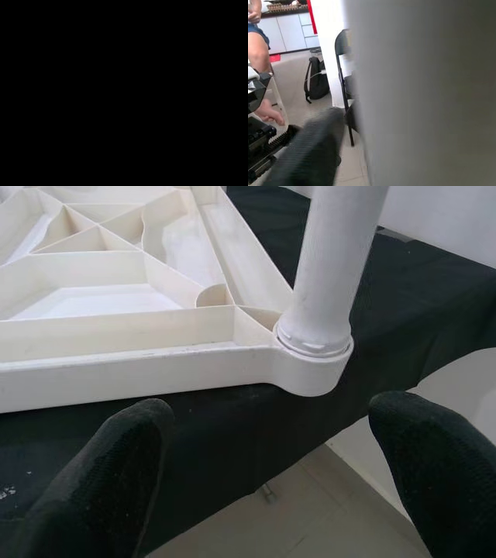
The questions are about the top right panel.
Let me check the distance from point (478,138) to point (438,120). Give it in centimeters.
1.4 cm

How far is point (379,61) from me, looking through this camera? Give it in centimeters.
5.7 cm

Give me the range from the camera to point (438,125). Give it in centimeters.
6.1 cm

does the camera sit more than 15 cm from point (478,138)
No

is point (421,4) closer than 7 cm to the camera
Yes

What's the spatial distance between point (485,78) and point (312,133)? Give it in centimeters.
5.7 cm

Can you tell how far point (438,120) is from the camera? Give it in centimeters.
6.0 cm

